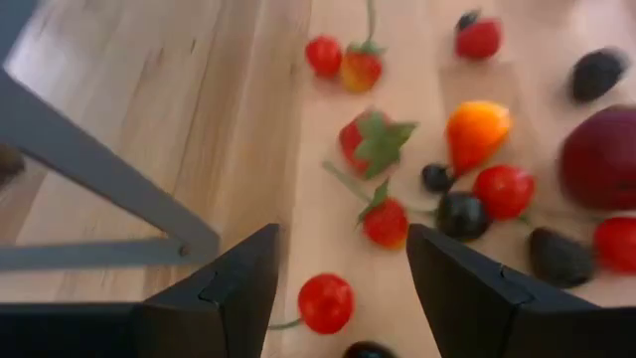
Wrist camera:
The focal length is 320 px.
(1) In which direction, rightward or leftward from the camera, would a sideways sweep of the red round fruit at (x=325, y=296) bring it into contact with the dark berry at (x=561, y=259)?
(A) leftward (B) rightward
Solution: (B)
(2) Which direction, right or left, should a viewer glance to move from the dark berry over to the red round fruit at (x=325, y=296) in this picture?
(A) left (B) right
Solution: (A)
